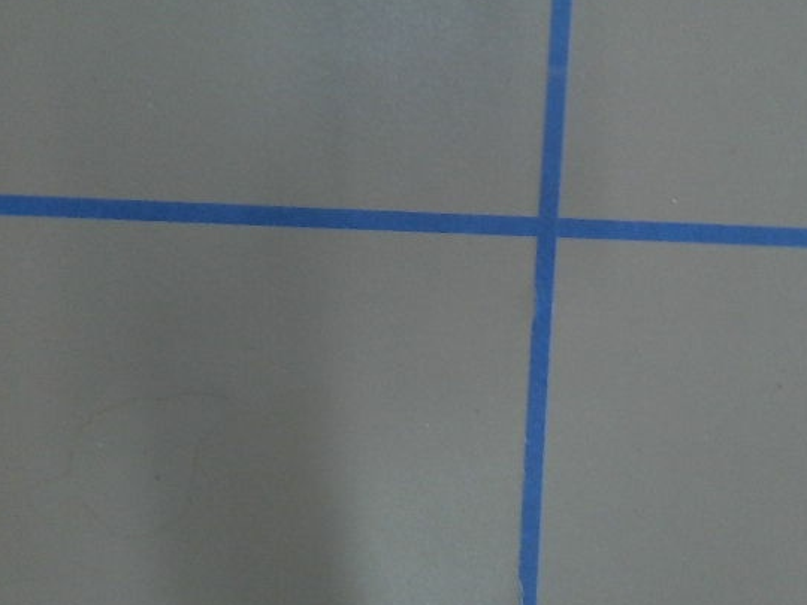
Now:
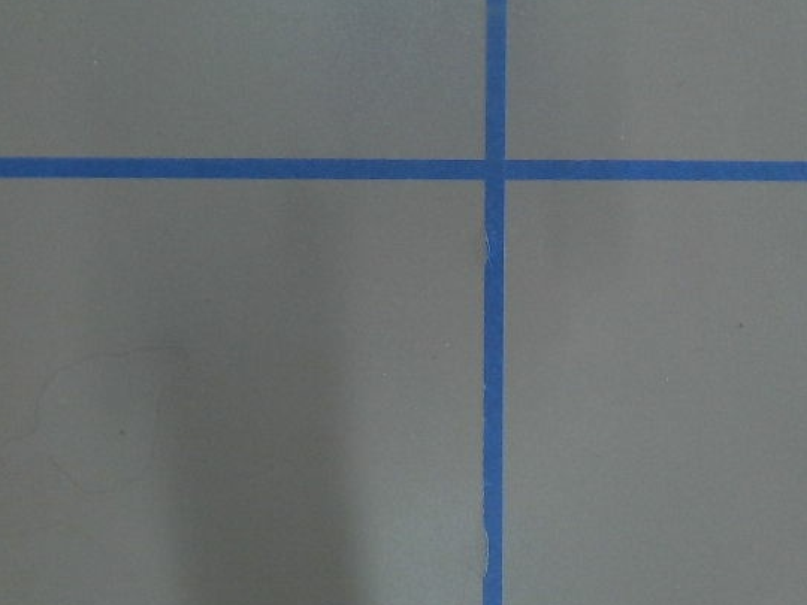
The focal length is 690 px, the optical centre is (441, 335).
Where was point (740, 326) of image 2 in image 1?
[778, 390]
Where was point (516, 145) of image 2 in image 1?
[570, 204]
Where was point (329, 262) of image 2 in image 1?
[377, 312]
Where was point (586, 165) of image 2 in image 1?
[637, 226]
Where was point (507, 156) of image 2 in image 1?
[560, 214]
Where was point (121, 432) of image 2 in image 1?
[159, 476]
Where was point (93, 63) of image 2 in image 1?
[143, 100]
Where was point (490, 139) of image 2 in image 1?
[544, 196]
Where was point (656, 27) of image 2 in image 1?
[712, 92]
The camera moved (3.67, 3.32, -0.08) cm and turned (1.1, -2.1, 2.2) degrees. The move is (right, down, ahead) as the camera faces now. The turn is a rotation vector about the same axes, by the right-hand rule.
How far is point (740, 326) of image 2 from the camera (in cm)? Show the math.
Match in image 1: (778, 390)
Lens distortion: small
Corrected for the turn = (778, 390) rotated by (-1.1, 2.1, -2.2) degrees = (813, 391)
Shift in x = 813 - 740 = 73 px
Pixels from centre = 813 - 441 = 372 px
Depth = (focal length · move right - pixels from centre · move ahead) / shift = (690 · 3.67 - 372 · (-0.08)) / 73 = (2532.3 - (-29.76)) / 73 = 2562.06 / 73 = 35.1 cm
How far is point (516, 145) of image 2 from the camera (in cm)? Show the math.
Match in image 1: (570, 204)
Lens distortion: small
Corrected for the turn = (570, 204) rotated by (-1.1, 2.1, -2.2) degrees = (591, 211)
Shift in x = 591 - 516 = 75 px
Pixels from centre = 591 - 441 = 150 px
Depth = (focal length · move right - pixels from centre · move ahead) / shift = (690 · 3.67 - 150 · (-0.08)) / 75 = (2532.3 - (-12)) / 75 = 2544.3 / 75 = 33.9 cm
